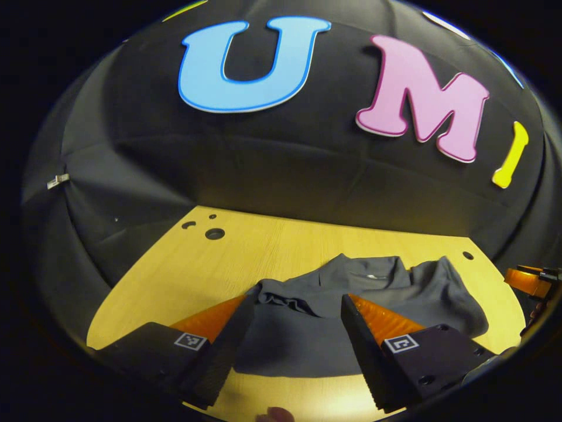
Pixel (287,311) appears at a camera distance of 27 cm.
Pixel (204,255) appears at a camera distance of 39 cm.
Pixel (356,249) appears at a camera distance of 44 cm.
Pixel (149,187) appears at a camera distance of 51 cm.
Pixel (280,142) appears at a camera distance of 39 cm.
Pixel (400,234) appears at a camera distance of 51 cm.
